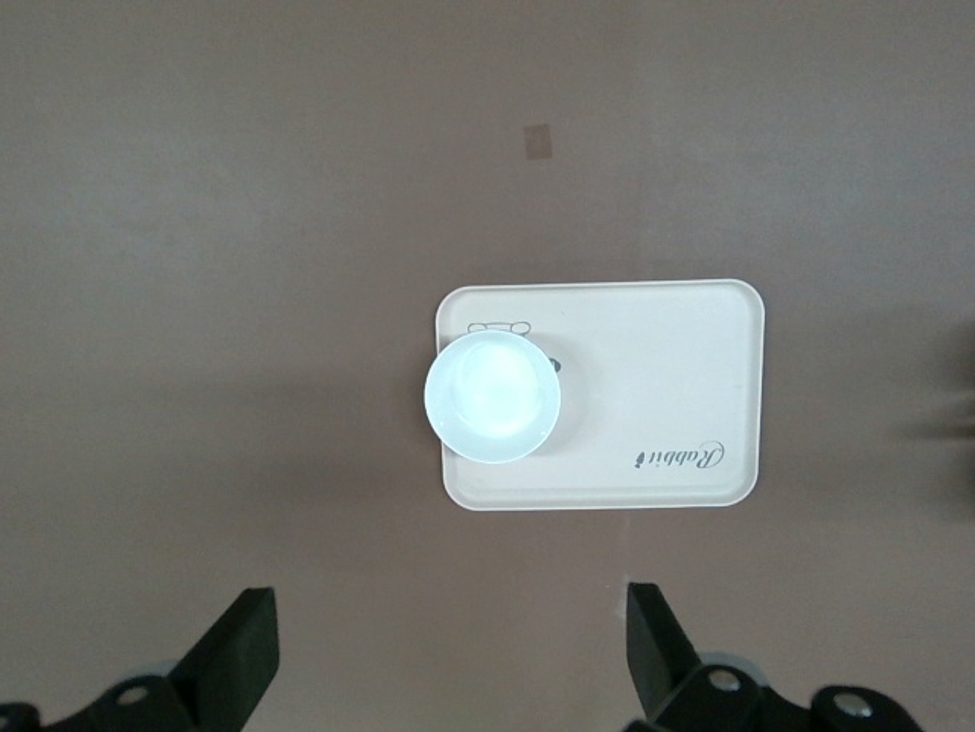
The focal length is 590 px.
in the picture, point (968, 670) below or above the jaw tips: below
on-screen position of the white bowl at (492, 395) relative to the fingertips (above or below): above
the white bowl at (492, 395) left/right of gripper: right
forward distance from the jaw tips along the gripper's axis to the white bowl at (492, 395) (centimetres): 39.2
